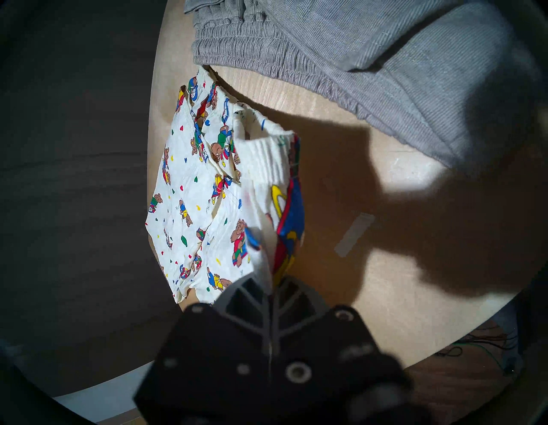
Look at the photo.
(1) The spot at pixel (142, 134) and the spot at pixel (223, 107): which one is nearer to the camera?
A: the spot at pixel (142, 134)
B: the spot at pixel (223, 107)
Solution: B
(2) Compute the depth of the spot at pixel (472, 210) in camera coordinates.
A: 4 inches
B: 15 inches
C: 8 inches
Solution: A
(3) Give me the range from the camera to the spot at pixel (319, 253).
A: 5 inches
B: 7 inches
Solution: B
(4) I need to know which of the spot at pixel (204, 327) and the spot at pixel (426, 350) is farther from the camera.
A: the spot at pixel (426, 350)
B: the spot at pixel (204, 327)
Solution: A
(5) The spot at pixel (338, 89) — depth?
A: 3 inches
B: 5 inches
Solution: B
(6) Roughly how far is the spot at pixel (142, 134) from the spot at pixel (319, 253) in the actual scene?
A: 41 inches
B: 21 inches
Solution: A
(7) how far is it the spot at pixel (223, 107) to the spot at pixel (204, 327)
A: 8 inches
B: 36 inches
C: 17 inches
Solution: A
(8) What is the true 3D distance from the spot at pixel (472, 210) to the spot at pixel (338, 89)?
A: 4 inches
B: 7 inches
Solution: A
